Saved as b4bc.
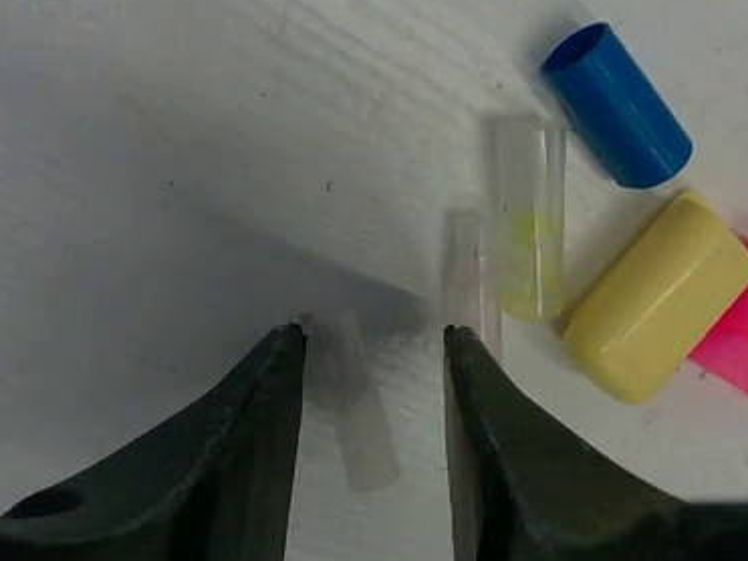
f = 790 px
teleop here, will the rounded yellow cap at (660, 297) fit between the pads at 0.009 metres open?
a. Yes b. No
b
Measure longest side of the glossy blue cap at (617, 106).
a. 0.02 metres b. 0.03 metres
b
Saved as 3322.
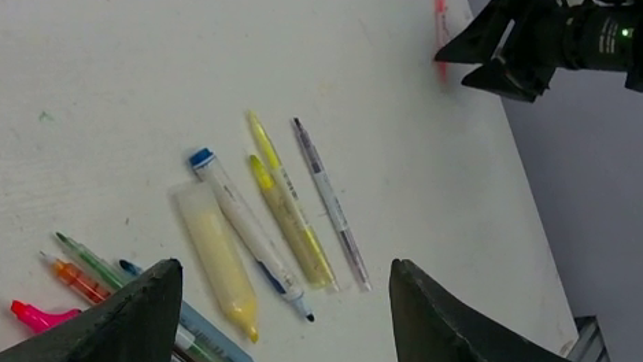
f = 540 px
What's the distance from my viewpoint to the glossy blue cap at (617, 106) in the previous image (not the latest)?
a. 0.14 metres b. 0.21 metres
a
